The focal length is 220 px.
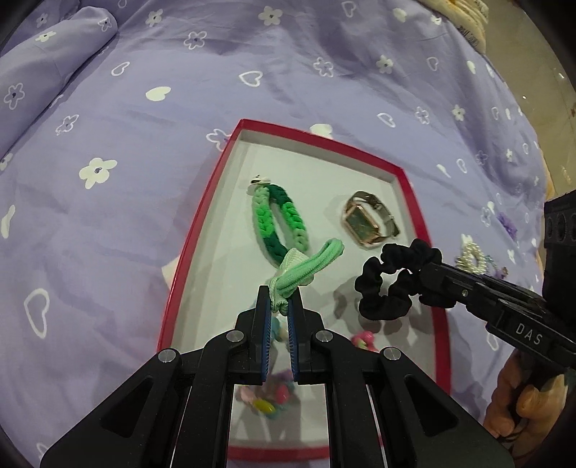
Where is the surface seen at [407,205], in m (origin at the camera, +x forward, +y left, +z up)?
(0.232, -0.154, 0.038)

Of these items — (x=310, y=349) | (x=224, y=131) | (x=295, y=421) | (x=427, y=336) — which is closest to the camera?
(x=310, y=349)

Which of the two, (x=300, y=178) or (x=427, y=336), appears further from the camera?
(x=300, y=178)

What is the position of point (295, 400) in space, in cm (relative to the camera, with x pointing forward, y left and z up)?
(11.9, -1.2, -10.9)

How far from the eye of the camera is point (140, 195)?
0.165 metres

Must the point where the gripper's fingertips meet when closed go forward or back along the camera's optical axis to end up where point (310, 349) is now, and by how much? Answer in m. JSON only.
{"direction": "back", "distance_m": 0.053}

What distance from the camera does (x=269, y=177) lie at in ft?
0.711

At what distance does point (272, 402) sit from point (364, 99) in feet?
1.449

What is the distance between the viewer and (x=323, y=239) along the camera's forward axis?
19.3 centimetres

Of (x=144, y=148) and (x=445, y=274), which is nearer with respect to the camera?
(x=445, y=274)

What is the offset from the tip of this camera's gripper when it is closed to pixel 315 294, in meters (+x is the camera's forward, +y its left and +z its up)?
(0.034, -0.029, -0.009)

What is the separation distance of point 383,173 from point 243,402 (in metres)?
0.288

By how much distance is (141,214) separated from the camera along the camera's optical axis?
0.158 m

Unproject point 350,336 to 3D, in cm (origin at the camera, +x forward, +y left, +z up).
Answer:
(15.1, -5.5, -7.5)

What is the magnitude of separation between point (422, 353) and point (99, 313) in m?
0.261

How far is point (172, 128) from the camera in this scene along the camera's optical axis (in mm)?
210

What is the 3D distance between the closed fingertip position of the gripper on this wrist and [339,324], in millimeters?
62

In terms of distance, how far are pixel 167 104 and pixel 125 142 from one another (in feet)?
0.279

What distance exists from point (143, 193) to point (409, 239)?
0.271 m

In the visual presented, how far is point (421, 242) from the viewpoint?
0.465 ft

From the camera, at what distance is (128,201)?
0.159 m

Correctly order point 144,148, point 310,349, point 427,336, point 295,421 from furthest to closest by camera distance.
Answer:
point 144,148 > point 427,336 > point 295,421 > point 310,349

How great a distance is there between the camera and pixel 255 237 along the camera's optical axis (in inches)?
6.99

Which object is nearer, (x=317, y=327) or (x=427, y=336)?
(x=317, y=327)

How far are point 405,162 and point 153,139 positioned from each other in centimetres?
34.9

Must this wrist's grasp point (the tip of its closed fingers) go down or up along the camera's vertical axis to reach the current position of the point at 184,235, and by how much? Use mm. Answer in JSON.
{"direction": "up", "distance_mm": 36}

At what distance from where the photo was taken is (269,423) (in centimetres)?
10.7
